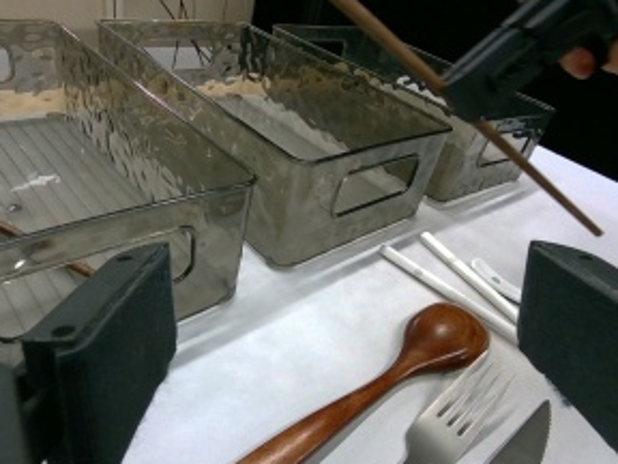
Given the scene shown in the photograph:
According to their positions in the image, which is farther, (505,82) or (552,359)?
(505,82)

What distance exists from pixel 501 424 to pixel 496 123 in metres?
0.23

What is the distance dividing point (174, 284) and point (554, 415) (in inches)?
7.97

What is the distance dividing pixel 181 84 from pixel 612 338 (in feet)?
0.93

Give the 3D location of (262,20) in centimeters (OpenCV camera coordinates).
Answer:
(-11.4, -52.3, 114.7)

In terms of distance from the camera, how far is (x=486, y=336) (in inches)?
10.17

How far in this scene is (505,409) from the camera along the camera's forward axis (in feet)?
0.77

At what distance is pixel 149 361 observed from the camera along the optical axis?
0.07 m

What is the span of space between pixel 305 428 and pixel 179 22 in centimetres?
38.6

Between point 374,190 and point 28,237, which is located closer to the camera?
point 28,237

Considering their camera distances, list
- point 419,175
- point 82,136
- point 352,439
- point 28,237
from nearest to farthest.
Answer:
point 28,237, point 352,439, point 419,175, point 82,136

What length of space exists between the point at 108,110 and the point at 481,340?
0.28 metres

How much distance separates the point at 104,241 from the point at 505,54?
0.19m

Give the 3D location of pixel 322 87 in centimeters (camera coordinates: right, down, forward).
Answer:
(1.3, -13.4, 43.1)

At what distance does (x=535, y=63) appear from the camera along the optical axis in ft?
0.67

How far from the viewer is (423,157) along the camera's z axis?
0.33m

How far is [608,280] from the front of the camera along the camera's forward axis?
81mm

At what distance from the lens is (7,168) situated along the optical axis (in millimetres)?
311

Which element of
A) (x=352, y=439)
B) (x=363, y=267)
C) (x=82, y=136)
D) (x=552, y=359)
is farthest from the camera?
(x=82, y=136)

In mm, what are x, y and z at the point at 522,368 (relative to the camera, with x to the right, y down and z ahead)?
(120, 77, 260)

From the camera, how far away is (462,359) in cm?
24.2

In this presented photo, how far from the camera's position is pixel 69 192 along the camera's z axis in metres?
0.30

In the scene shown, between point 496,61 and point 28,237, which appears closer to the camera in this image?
point 28,237
